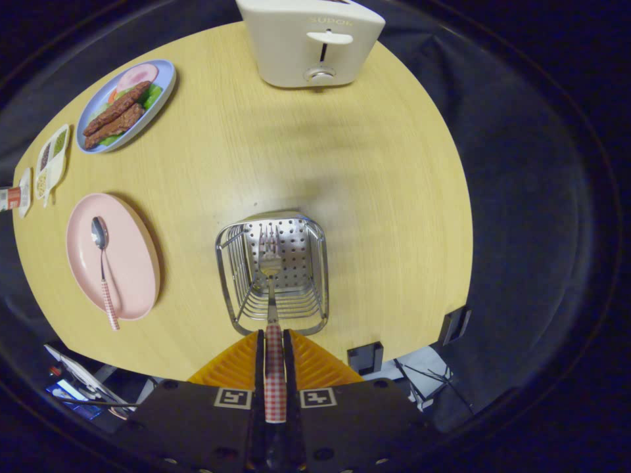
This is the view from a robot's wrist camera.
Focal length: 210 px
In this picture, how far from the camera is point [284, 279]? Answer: 9.4 in
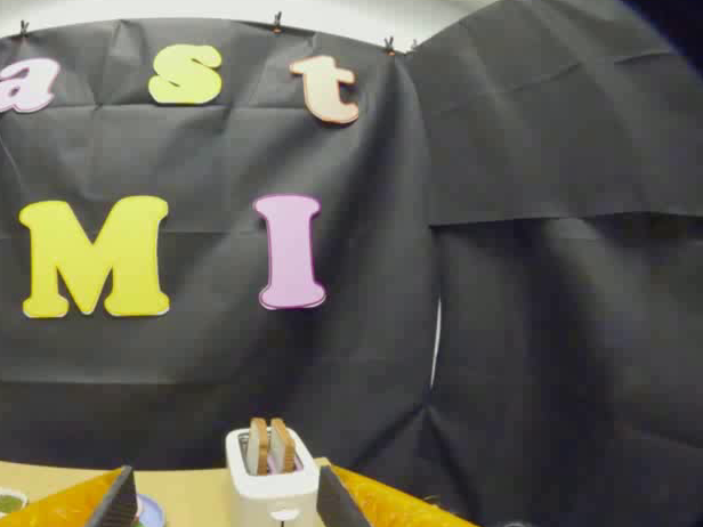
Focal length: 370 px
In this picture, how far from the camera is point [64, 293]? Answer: 24.6 in
